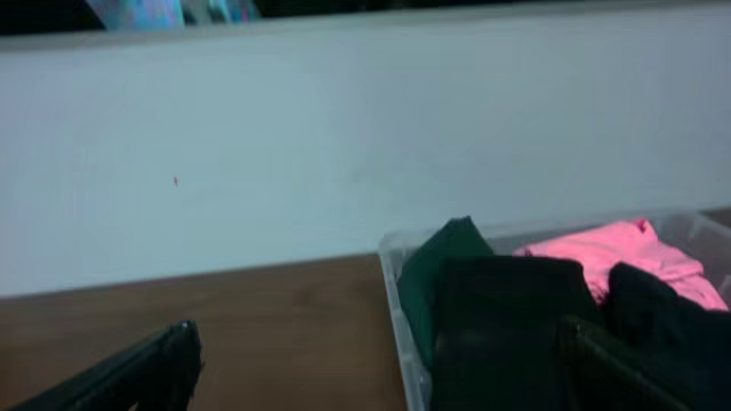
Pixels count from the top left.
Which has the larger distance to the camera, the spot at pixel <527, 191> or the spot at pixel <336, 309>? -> The spot at pixel <527, 191>.
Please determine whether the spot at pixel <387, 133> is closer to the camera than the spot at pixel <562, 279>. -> No.
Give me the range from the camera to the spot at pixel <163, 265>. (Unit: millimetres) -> Approximately 614 millimeters.
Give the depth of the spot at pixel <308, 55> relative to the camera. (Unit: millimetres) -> Approximately 521 millimeters.
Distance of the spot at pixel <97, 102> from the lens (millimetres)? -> Approximately 507 millimeters.
